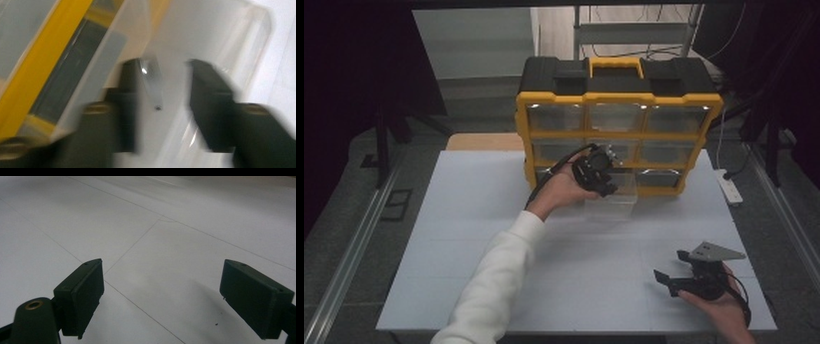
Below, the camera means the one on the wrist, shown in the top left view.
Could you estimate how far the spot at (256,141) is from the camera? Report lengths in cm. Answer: approximately 6.4 centimetres
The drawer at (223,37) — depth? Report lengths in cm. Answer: approximately 22.4 centimetres
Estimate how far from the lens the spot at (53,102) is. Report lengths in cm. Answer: approximately 20.4 centimetres
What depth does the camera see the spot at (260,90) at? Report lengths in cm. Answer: approximately 20.4 centimetres
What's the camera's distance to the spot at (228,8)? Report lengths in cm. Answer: approximately 23.4 centimetres
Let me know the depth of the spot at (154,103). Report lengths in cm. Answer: approximately 21.0 centimetres
